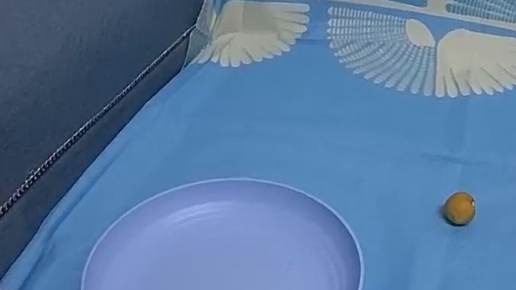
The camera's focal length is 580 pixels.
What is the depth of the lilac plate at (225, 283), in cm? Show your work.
True size ≈ 19.9 cm
Edges: (81, 284), (361, 284)
Size in the image = 361 − 81 = 280 px
Distance from the camera = focal length × true size ÷ size in the image = 580 × 19.9 ÷ 280 = 41.2 cm
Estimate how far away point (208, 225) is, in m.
0.458
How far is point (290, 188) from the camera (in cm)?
46.1
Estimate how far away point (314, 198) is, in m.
0.451
